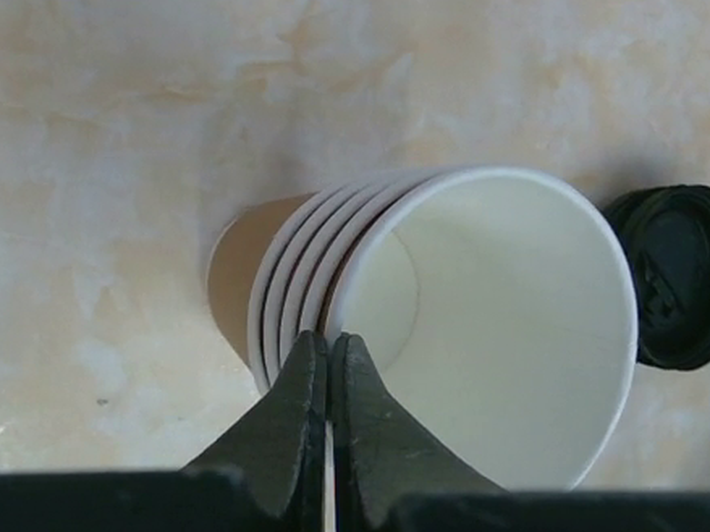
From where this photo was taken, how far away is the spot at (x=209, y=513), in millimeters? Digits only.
32
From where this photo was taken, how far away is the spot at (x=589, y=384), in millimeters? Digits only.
185
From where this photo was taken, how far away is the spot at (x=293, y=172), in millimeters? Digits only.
290
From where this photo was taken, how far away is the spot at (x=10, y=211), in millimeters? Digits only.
245
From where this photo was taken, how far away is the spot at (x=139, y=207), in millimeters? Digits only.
265
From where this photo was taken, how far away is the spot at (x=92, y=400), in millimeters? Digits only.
271
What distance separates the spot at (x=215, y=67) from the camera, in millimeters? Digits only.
268
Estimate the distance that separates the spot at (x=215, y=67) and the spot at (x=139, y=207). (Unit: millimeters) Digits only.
62
